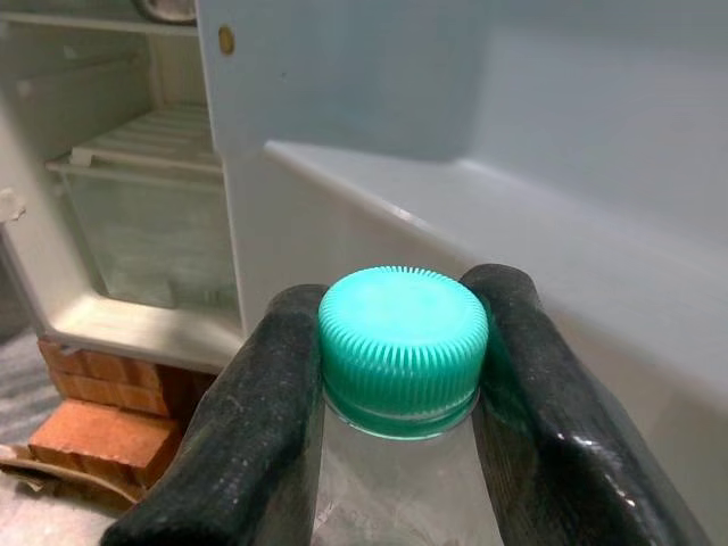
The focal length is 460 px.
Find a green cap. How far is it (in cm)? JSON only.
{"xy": [403, 329], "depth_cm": 7.3}
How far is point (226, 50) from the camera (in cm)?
27.1
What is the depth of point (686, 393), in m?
0.138
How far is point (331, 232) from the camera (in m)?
0.273
